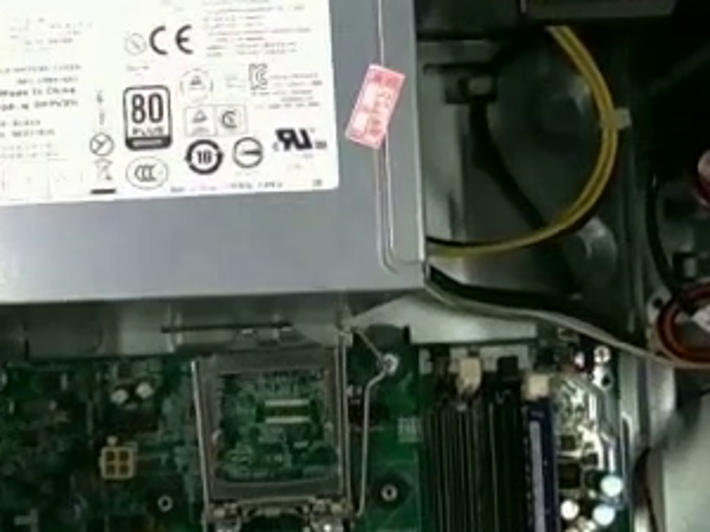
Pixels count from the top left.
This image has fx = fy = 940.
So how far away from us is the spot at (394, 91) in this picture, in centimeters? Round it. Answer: 18 cm
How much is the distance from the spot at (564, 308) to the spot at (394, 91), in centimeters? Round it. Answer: 16 cm
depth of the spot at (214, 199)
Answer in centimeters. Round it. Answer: 18 cm
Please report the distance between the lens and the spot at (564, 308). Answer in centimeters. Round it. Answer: 32 cm
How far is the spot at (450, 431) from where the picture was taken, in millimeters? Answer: 314 mm
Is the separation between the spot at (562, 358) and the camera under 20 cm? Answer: no
